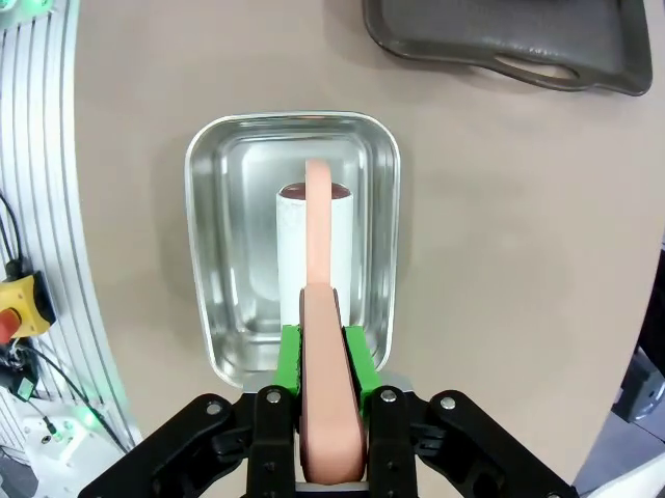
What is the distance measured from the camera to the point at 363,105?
258 millimetres

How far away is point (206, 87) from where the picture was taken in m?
0.244

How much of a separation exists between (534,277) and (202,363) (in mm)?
309

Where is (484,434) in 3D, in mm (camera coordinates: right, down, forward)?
(40, 47, 86)

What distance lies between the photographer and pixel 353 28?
0.239m

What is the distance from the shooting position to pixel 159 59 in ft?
0.766

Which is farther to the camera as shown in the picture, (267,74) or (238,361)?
(238,361)

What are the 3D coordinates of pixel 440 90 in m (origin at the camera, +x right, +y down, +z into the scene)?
(0.080, -0.125, 0.257)

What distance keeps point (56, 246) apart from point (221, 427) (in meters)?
0.473

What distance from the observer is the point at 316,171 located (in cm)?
17.1

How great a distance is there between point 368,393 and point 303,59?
9.06 inches

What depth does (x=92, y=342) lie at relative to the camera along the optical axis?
0.456 m

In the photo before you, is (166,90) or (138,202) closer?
(166,90)

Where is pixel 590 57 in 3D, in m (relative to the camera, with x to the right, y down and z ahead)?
(0.231, -0.179, 0.247)

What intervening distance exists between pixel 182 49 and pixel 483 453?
0.295 meters

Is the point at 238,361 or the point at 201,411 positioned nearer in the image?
the point at 201,411

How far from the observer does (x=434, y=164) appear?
0.274 meters

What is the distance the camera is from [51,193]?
0.388 meters

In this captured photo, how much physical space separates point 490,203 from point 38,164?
526 mm

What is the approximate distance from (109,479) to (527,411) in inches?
16.60

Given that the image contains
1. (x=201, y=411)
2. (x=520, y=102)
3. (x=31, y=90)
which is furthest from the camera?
(x=31, y=90)

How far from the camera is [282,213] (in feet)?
0.634

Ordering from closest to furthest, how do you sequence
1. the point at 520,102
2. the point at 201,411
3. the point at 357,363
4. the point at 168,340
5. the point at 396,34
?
the point at 201,411
the point at 357,363
the point at 396,34
the point at 520,102
the point at 168,340
